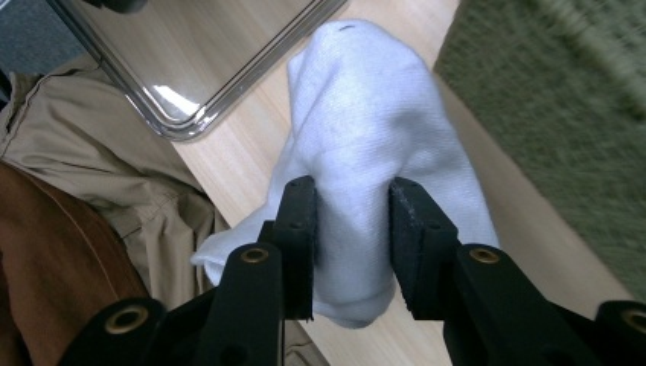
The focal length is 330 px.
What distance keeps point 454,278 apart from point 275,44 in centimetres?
21.0

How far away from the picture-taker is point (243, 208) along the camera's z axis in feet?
0.773

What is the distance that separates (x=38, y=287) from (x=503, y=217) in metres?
0.306

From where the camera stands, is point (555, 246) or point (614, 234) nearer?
point (614, 234)

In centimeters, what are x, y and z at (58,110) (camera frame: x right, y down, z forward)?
(-22.1, -6.0, 27.5)

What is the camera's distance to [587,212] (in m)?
0.171

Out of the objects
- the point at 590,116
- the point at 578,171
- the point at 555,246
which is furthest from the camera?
the point at 555,246

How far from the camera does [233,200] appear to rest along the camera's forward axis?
0.237 metres

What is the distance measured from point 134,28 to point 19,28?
1050 millimetres

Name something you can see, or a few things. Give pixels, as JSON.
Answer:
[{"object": "white sock", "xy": [381, 144]}]

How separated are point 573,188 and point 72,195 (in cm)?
34.7

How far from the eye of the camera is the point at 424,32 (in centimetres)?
21.7

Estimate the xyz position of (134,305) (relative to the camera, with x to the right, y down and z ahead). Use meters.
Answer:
(-0.035, 0.023, 0.061)

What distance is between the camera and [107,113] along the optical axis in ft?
0.915

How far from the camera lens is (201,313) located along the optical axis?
0.067m

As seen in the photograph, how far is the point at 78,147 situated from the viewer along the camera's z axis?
0.273 m

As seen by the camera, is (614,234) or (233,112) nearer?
(614,234)

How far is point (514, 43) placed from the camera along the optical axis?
125 mm
